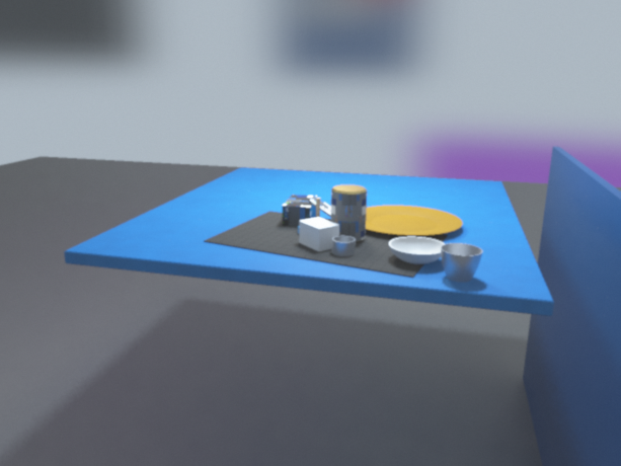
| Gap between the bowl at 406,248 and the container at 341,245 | 65 millimeters |
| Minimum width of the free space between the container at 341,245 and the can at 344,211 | 33 millimeters |
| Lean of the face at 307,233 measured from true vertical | 0 degrees |
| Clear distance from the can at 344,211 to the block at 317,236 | 14 millimeters |
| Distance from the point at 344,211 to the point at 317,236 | 83 millimeters |
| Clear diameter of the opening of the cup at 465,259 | 67 millimeters |
